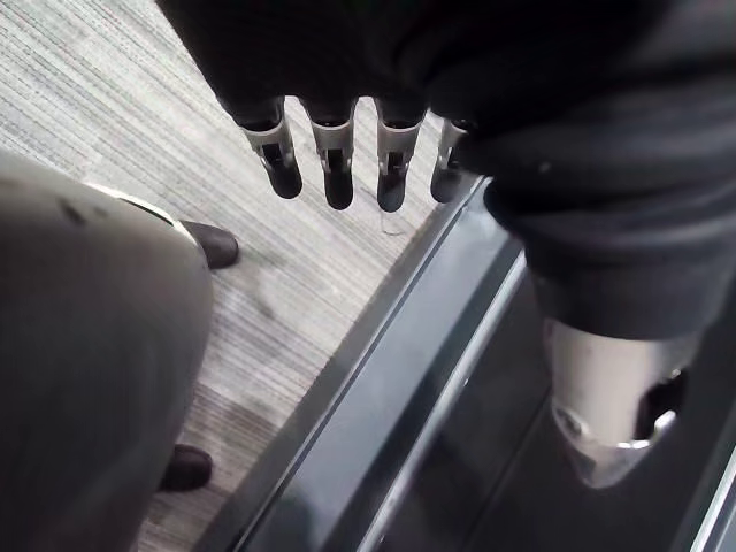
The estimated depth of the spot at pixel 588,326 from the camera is 7.3 cm.
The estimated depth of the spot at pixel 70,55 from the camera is 48.5 cm.
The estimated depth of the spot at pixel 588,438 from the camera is 9.2 cm.
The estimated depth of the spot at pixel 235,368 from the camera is 57.5 cm.
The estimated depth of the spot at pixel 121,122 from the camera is 51.1 cm.
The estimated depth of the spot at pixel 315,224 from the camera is 61.9 cm.
